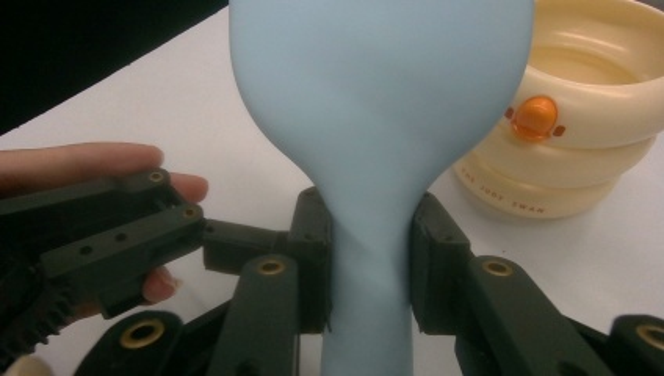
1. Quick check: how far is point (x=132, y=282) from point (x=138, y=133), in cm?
24.1 cm
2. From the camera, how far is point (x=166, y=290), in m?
0.122 m
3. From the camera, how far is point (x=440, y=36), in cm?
7.1 cm
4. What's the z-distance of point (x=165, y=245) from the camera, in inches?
4.6 in
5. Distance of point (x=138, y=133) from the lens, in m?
0.312 m
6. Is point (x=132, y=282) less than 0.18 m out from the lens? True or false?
true
